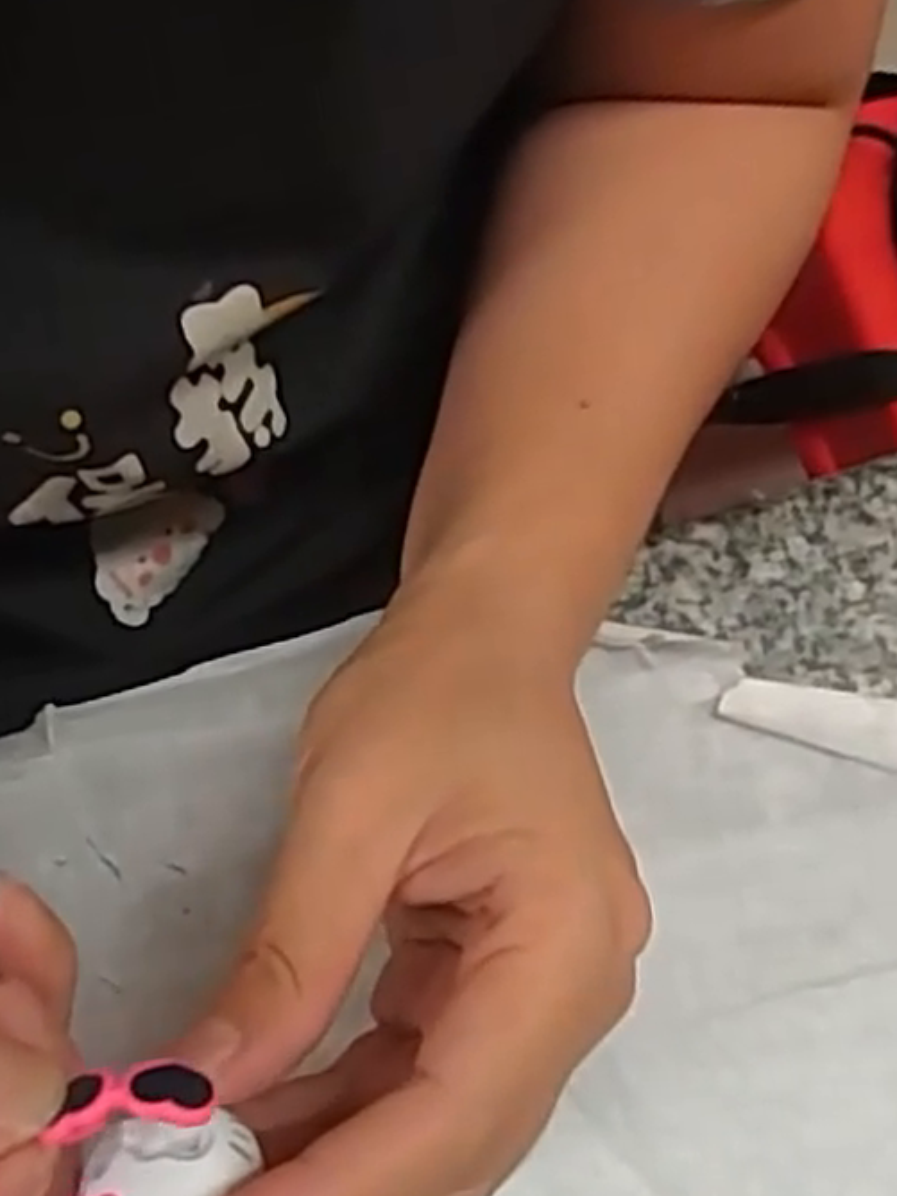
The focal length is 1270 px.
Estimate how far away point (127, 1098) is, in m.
0.159
